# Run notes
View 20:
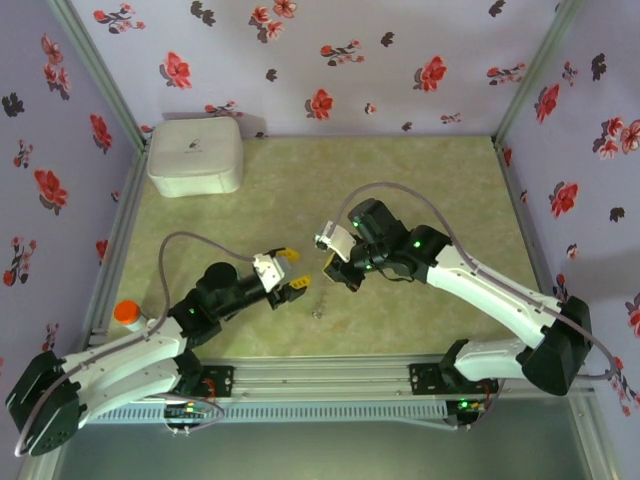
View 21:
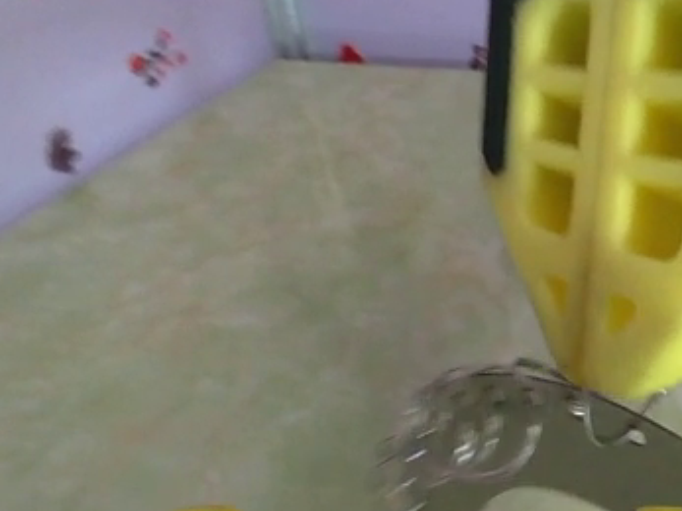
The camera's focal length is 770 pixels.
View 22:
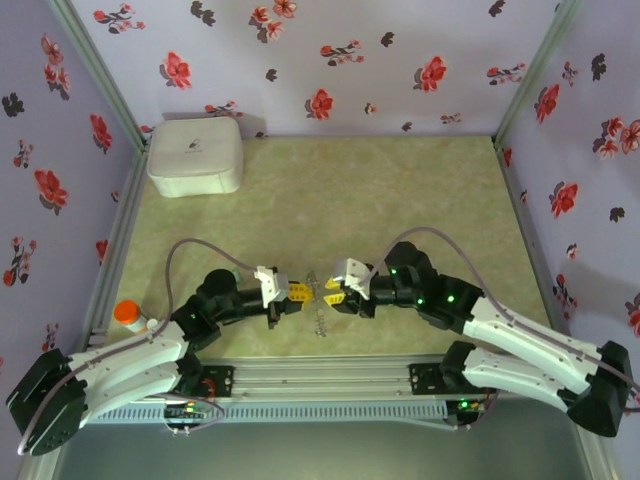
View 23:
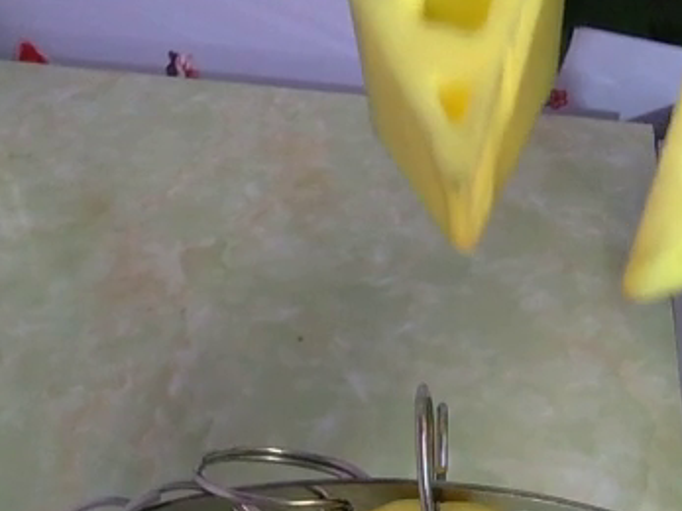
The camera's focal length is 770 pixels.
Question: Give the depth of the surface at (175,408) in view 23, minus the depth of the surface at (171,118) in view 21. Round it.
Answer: -0.44 m.

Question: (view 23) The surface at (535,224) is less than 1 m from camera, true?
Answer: Yes.

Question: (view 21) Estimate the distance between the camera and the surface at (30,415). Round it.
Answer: 0.45 m.

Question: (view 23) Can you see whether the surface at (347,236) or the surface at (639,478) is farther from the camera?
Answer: The surface at (347,236).

